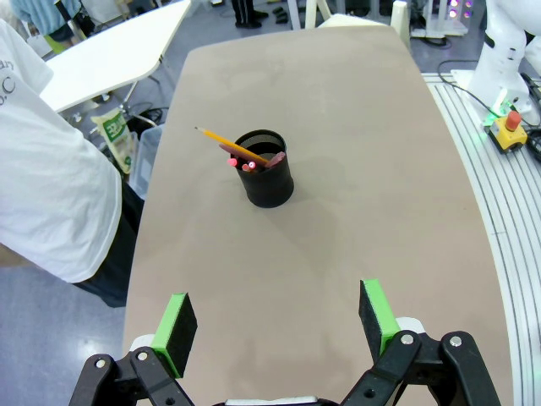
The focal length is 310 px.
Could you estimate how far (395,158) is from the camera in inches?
20.05

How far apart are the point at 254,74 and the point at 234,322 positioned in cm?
55.9

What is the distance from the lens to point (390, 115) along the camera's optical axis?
0.56 metres

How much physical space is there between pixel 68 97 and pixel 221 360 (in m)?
1.02

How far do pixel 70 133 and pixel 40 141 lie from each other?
10.5 centimetres

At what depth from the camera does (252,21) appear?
249.4cm

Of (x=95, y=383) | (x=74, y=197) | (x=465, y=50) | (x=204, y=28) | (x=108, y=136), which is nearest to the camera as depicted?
(x=95, y=383)

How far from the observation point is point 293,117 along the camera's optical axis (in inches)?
23.52

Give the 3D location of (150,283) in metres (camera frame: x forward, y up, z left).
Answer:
(0.479, -0.124, 0.202)

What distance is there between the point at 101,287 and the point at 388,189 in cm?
71.9

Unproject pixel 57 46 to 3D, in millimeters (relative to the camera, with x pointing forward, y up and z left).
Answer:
(2008, 1489, 1951)

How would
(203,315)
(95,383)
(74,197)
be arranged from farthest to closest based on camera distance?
(74,197) → (203,315) → (95,383)

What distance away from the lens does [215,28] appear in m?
2.66

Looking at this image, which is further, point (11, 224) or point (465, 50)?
point (465, 50)

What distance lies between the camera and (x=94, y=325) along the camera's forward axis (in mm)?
1468

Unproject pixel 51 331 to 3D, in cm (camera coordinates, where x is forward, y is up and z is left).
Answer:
(148.6, -77.1, 139.6)

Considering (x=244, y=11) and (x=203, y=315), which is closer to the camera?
(x=203, y=315)

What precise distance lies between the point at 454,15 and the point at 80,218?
10.230 ft

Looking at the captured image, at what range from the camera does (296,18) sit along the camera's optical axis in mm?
2131

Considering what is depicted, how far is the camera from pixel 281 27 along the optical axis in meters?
2.45

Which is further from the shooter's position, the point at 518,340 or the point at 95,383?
the point at 518,340

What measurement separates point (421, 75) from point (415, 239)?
0.42 m

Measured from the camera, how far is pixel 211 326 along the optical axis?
0.43 meters
